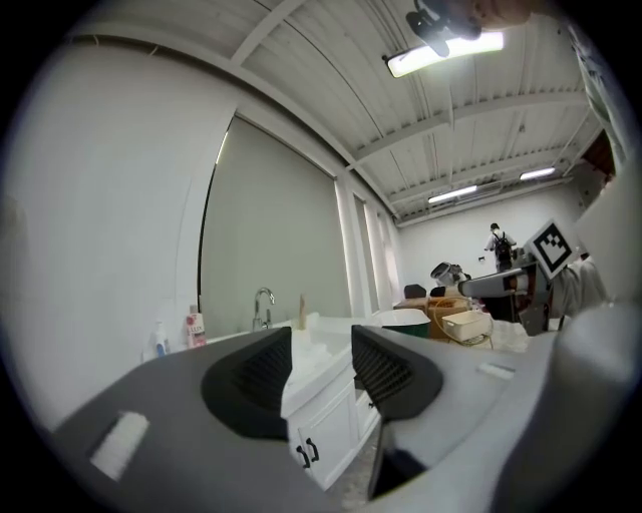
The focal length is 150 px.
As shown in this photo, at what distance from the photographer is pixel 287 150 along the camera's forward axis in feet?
4.556

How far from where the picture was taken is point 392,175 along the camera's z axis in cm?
259.0

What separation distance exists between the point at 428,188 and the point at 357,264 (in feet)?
8.493

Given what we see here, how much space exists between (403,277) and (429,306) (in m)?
1.980

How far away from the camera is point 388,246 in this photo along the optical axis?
3.328 m

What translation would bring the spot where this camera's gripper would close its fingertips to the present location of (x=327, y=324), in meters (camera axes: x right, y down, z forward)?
(0.021, 0.393, 0.814)

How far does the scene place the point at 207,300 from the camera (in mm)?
657

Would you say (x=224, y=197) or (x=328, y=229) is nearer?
(x=224, y=197)

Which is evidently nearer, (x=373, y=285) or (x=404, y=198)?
(x=373, y=285)

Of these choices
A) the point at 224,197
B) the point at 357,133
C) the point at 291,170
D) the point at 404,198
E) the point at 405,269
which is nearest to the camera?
the point at 224,197

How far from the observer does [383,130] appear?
1.595 meters

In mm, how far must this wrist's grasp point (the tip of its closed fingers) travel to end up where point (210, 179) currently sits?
902

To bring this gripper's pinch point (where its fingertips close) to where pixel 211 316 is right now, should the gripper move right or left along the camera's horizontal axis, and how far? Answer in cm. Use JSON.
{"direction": "left", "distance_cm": 59.5}

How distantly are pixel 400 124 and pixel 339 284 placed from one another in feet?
7.315

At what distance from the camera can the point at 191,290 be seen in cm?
49.0

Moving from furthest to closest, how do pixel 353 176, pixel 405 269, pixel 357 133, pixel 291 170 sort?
pixel 405 269, pixel 353 176, pixel 357 133, pixel 291 170

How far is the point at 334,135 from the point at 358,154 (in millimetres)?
464

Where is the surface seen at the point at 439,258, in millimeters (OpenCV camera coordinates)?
(3329, 72, 3665)

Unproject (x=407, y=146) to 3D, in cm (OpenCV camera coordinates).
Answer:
(131.7, -169.7, 185.6)

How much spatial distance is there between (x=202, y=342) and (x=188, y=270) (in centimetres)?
29.3

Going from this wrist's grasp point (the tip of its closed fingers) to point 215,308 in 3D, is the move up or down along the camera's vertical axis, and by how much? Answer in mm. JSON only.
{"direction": "down", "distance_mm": 229}

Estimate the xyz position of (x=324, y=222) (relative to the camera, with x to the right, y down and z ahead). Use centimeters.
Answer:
(1.6, -36.9, 167.2)

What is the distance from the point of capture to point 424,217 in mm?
3765

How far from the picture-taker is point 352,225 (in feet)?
6.242

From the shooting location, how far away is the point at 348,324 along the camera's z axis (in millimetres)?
861

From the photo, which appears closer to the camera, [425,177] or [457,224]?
[425,177]

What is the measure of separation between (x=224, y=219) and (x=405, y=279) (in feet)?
15.363
